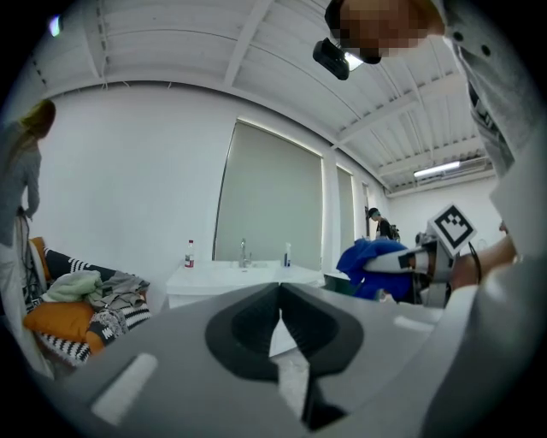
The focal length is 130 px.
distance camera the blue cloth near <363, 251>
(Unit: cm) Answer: 18.6 centimetres.
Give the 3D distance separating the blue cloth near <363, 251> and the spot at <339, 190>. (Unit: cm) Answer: 243.1 centimetres.
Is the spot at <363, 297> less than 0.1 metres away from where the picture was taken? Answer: No.
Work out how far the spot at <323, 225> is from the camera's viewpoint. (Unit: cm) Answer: 194.7 centimetres.
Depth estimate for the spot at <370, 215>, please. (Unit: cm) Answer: 223.5 centimetres.
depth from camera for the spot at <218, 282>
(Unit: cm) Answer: 62.0 centimetres.
